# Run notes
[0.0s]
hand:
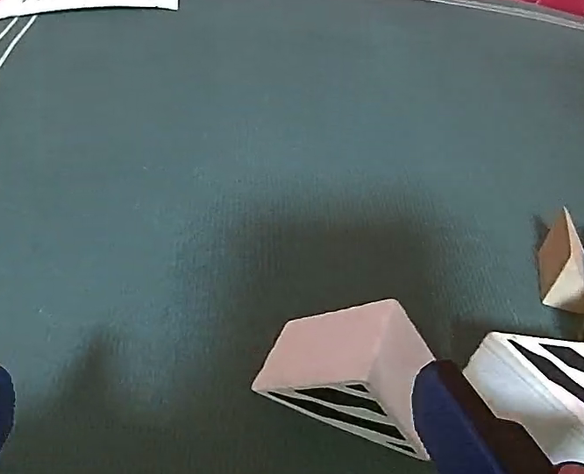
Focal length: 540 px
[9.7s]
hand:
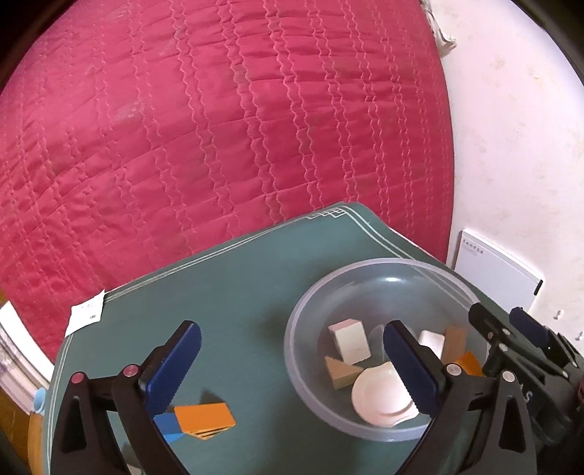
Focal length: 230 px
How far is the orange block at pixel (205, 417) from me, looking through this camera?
165 millimetres
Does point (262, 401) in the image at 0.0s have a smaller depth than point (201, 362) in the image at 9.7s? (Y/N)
Y
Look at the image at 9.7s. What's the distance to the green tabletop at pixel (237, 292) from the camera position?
343 millimetres
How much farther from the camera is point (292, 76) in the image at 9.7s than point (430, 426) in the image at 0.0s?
254 millimetres
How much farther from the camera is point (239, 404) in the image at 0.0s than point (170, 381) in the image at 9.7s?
86 millimetres
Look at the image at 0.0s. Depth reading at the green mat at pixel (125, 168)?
229 millimetres
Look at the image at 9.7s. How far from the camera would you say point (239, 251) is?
444 millimetres
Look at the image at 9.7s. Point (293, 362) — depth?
193 millimetres
